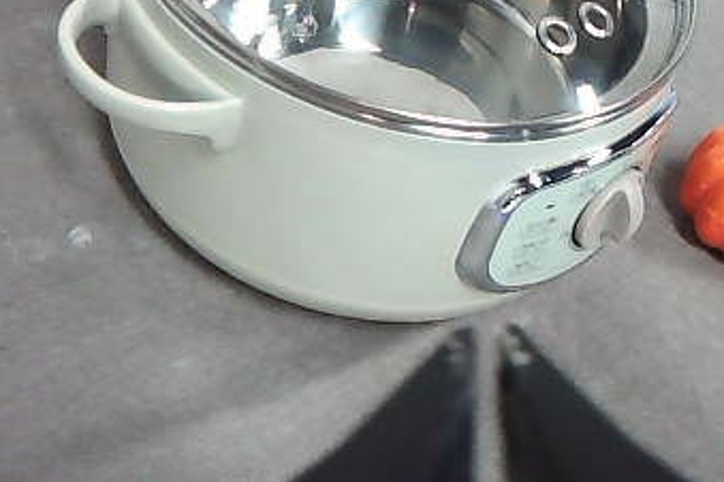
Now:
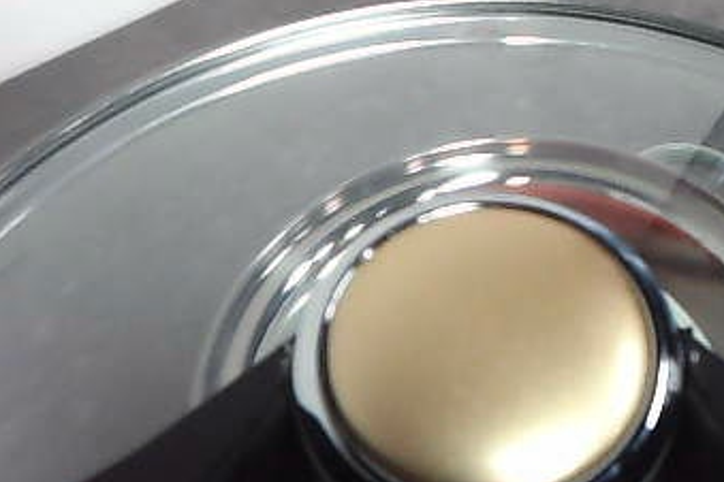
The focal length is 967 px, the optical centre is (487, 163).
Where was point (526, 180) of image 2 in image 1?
out of view
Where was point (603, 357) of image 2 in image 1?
moved
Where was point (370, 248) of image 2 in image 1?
moved
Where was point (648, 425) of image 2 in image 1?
moved
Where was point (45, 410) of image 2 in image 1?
out of view
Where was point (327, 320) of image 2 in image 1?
moved
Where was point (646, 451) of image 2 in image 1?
on the gripper
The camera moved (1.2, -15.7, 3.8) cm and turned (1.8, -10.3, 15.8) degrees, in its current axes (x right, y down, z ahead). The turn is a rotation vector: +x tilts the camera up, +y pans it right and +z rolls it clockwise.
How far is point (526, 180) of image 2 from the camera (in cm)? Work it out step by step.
Same point in image 1: out of view, so can't triangulate
Estimated depth ≈ 20.3 cm
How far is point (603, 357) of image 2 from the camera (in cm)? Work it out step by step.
Same point in image 1: it moved, so can't triangulate
Estimated depth ≈ 10.0 cm
